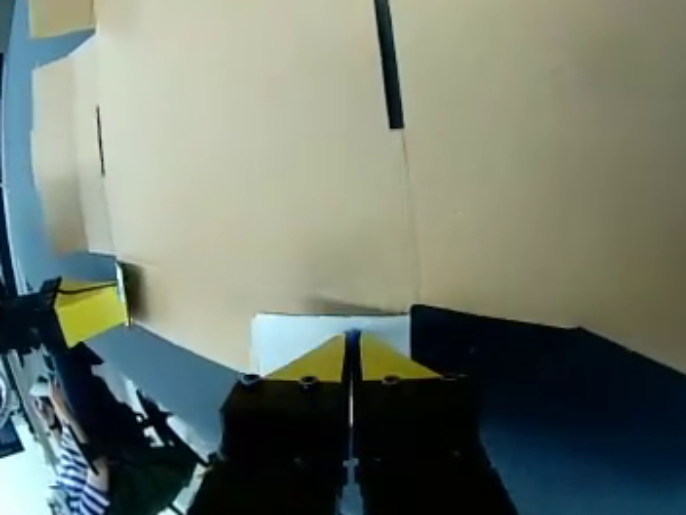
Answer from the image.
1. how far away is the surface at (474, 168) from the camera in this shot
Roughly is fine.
roughly 9 centimetres
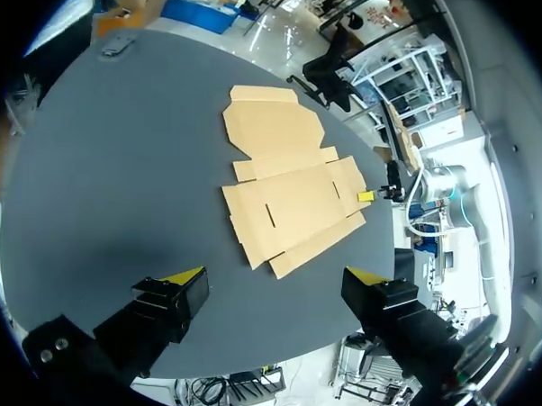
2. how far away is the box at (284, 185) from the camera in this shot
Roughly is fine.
roughly 38 centimetres
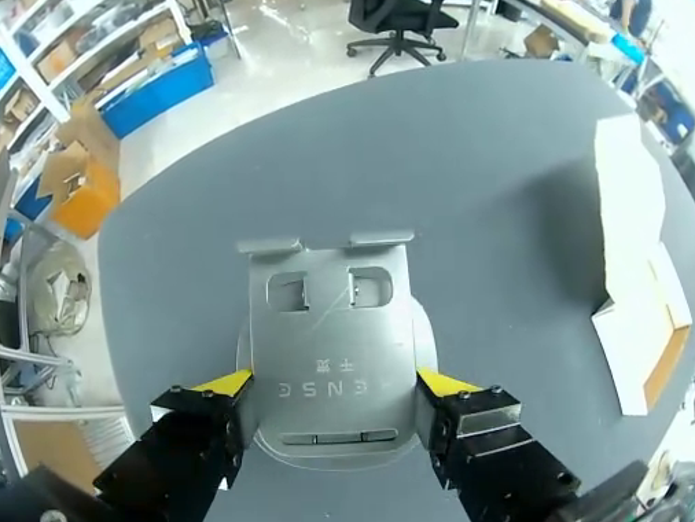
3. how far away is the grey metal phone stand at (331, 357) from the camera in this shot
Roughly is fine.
roughly 10 centimetres
